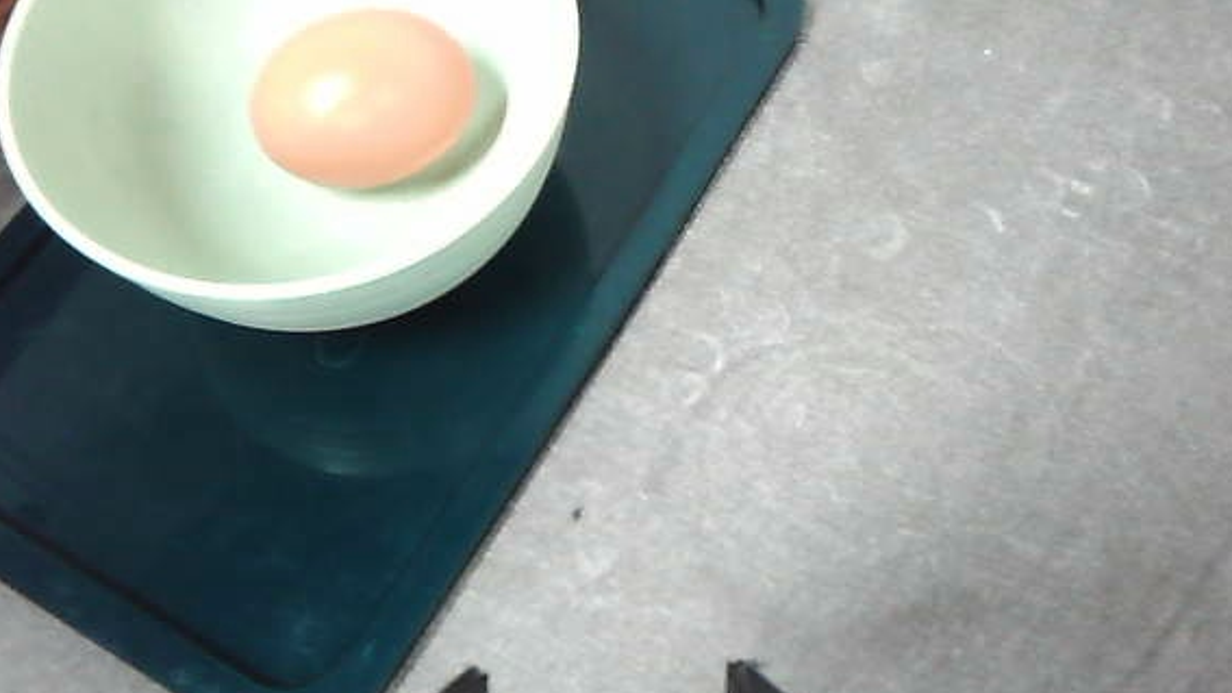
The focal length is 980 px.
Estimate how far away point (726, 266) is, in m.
0.28
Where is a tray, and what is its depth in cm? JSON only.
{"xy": [153, 509], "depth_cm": 25.3}
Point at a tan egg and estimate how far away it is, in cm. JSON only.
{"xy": [361, 96], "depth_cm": 24.6}
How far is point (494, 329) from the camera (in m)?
0.27
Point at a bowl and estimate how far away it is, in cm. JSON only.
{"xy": [131, 185], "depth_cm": 25.3}
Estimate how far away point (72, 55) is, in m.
0.24
